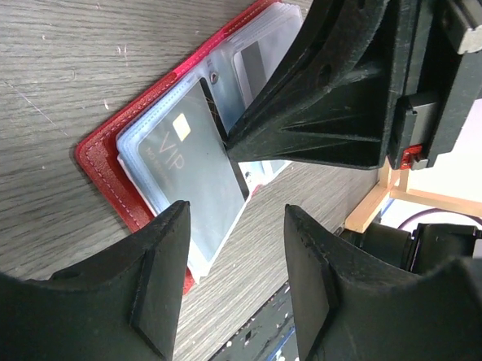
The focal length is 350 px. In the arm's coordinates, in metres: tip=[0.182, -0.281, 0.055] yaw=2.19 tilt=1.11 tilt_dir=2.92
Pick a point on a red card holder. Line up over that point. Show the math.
Red card holder: pixel (96, 150)
Where the gripper would land: (180, 197)
Offset right in the image ~ -0.036 m
Offset up in the image ~ 0.027 m
Image right, in the arm's axes = (cos(yaw), sin(yaw)) = (cos(2.19), sin(2.19)) = (-0.580, 0.814)
Image up, in the arm's axes = (-sin(yaw), cos(yaw)) = (-0.814, -0.580)
Move = offset right * image right + offset up * image up = -0.036 * (-0.580, 0.814) + 0.027 * (-0.814, -0.580) = (-0.001, -0.045) m
Goal = tip + move = (0.182, -0.281) + (-0.001, -0.045) = (0.181, -0.326) m
Distance to move = sqrt((-0.001)**2 + (-0.045)**2) = 0.045 m
Lined up before moving (within 0.02 m)? 0.045 >= 0.02, so no
